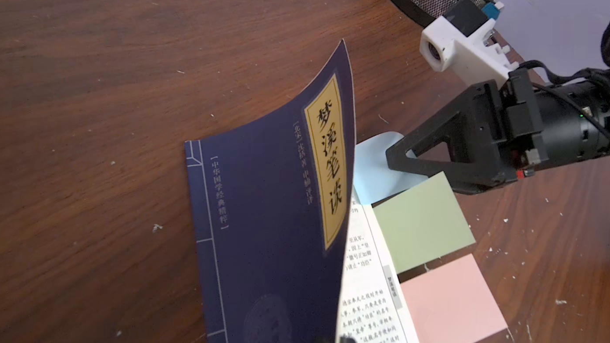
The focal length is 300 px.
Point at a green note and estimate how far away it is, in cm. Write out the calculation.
Position in the image: (421, 220)
Edges: (384, 237), (459, 207)
Apparent size = √((459 - 384)² + (237 - 207)²) = 81 px
Physical size ≈ 5.8 cm
Distance from the camera = focal length · physical size / apparent size = 300 · 5.8 / 81 = 21.5 cm
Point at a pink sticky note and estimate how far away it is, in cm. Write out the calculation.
Position in the image: (456, 315)
Edges: (414, 324), (489, 290)
Apparent size = √((489 - 414)² + (324 - 290)²) = 82 px
Physical size ≈ 6.3 cm
Distance from the camera = focal length · physical size / apparent size = 300 · 6.3 / 82 = 23.0 cm
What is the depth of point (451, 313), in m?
0.211
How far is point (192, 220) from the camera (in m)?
0.179
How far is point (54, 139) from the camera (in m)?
0.169
